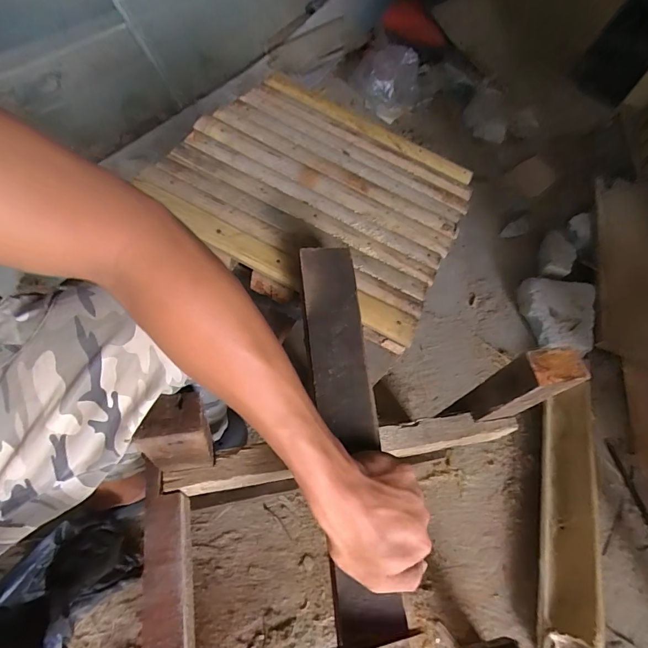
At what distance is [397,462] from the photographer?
1.145 feet

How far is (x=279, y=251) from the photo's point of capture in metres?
0.458

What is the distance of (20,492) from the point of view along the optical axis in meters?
0.320

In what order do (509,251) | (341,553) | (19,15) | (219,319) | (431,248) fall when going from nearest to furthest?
(219,319) < (341,553) < (431,248) < (19,15) < (509,251)

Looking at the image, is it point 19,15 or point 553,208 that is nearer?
point 19,15

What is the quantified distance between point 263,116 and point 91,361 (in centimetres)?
43.6

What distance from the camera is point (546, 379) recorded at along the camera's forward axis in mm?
411

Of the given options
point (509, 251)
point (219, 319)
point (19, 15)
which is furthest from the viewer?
point (509, 251)

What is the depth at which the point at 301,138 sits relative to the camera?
571 millimetres

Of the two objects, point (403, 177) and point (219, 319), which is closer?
point (219, 319)

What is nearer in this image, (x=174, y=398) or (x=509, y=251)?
(x=174, y=398)

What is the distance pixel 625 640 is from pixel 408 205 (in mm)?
826

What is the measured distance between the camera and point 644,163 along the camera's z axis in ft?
4.643

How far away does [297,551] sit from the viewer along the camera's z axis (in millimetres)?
662

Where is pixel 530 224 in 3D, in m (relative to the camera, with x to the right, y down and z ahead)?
(0.637, -0.306, 1.204)

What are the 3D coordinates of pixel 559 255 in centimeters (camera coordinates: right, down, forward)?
(65.8, -19.2, 108.9)

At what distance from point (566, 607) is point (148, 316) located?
81.0cm

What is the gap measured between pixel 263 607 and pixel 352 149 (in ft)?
2.371

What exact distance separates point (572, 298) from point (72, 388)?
110.0 cm

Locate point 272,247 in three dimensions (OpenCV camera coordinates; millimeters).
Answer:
(-61, -91, 460)

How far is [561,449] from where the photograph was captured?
2.652 ft

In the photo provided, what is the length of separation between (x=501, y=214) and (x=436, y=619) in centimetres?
108.2

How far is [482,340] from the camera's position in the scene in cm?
96.5
